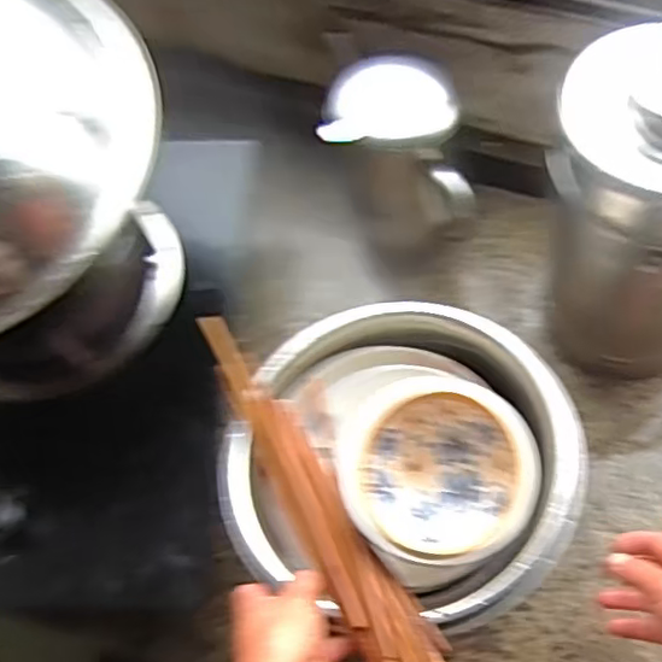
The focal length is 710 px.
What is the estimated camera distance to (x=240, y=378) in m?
0.579

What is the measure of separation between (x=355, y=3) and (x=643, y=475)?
1.607 feet

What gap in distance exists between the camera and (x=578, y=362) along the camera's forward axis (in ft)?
2.181

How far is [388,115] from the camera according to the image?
66.0 cm

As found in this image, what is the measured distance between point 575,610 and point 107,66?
0.539 meters

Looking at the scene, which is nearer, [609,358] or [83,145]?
[83,145]

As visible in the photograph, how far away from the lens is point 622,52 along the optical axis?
51.2cm

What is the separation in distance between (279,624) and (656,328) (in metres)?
0.403

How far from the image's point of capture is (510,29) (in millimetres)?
665

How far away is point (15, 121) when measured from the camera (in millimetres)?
555

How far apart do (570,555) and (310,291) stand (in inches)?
14.64

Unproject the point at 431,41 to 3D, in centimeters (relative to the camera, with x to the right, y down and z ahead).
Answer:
(9.9, -25.0, 71.6)

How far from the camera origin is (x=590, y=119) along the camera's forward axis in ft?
1.609

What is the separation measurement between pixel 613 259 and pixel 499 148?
9.97 inches

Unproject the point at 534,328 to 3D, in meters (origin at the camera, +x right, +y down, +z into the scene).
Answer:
(0.203, -0.002, 0.704)

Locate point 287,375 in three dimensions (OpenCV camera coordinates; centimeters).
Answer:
(-3.1, 4.0, 59.5)

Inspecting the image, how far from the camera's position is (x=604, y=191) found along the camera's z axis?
1.616 feet

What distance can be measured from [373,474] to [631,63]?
329 millimetres

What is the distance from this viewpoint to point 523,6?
2.111 feet
